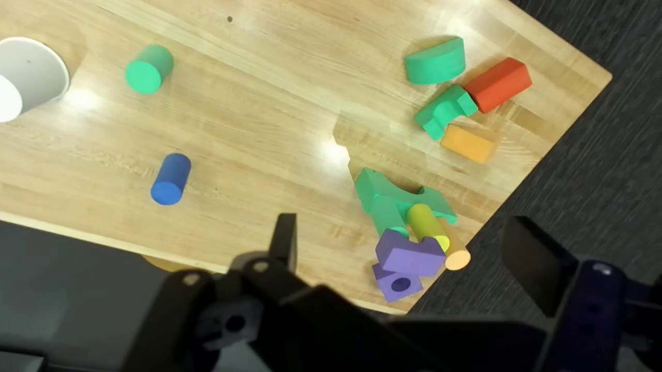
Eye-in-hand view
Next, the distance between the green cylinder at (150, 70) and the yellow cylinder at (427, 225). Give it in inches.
A string stretched from the green cylinder at (150, 70) to the yellow cylinder at (427, 225) would measure 15.5 in.
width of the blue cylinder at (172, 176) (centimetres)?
The blue cylinder at (172, 176) is approximately 3.7 cm in width.
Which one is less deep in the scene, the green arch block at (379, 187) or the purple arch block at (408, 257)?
Of the purple arch block at (408, 257) and the green arch block at (379, 187), the one nearer the lens is the purple arch block.
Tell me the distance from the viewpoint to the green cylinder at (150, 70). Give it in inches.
The depth of the green cylinder at (150, 70) is 16.1 in.
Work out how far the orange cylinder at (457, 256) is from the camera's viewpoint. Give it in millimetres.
The depth of the orange cylinder at (457, 256) is 531 mm.
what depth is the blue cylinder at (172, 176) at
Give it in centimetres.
The z-distance from the camera to the blue cylinder at (172, 176) is 49.9 cm.
